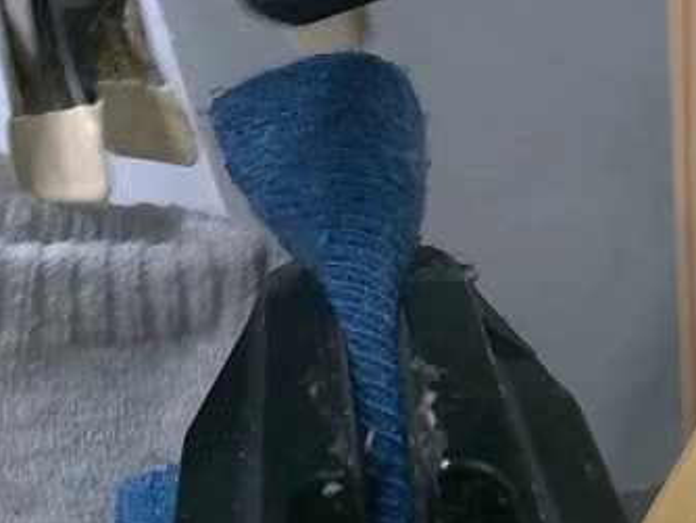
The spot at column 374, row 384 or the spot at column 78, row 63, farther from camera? The spot at column 78, row 63
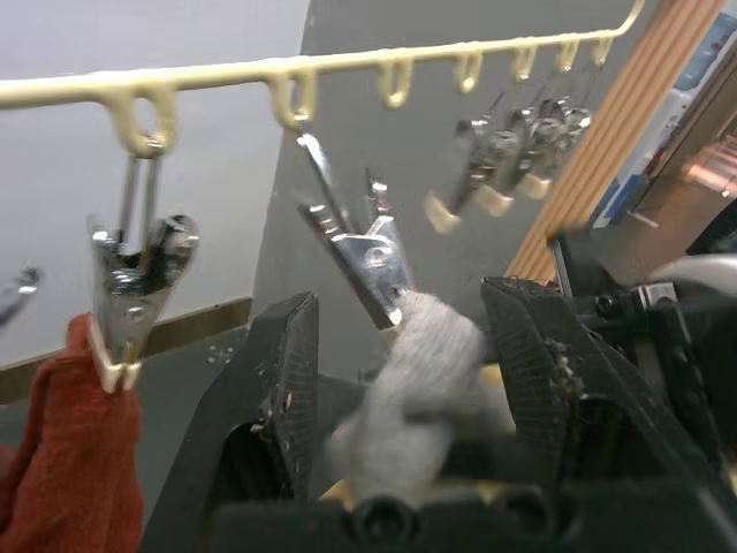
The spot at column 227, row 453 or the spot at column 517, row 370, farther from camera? The spot at column 517, row 370
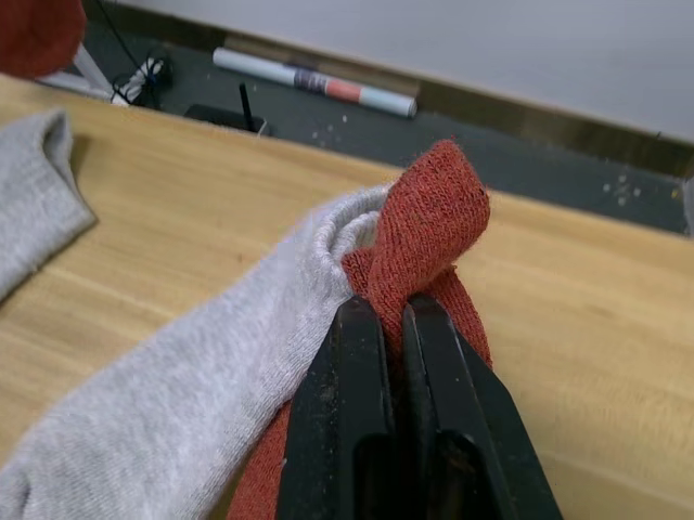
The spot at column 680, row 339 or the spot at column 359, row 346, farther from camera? The spot at column 680, row 339
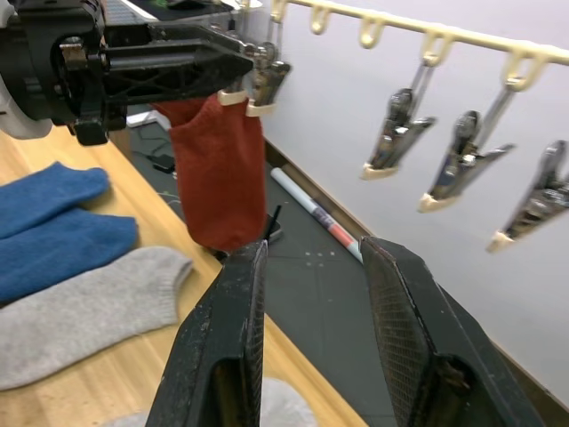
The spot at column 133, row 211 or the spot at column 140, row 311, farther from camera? The spot at column 133, row 211
